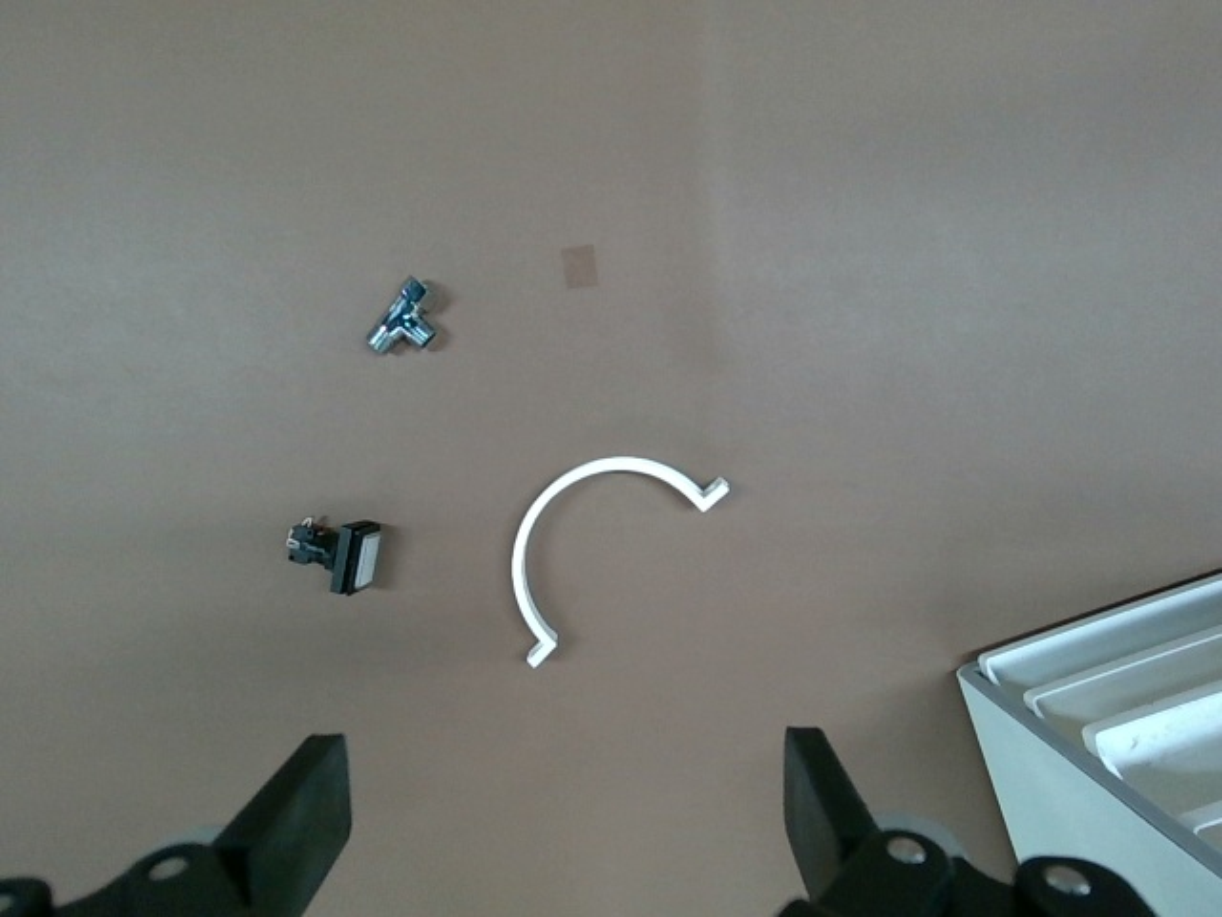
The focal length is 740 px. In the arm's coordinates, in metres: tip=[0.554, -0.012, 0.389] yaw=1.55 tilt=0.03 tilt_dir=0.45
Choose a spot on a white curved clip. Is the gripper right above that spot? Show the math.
White curved clip: pixel (621, 463)
Spot straight below the gripper: (595, 487)
Offset right in the picture: about 0.020 m
Offset up in the picture: about 0.018 m
Picture right, in the arm's axes = (cos(yaw), sin(yaw)) = (cos(1.55), sin(1.55)) = (0.021, 1.000)
Picture up, in the arm's axes = (-sin(yaw), cos(yaw)) = (-1.000, 0.021)
Move = offset right * picture right + offset up * picture up = 0.020 * (0.021, 1.000) + 0.018 * (-1.000, 0.021) = (-0.018, 0.020) m
New position = tip + move = (0.554, -0.012) + (-0.018, 0.020) = (0.536, 0.008) m
Distance to move = sqrt((-0.018)^2 + 0.020^2) = 0.027 m
Lined up (within 0.02 m)? 0.027 >= 0.02, so no
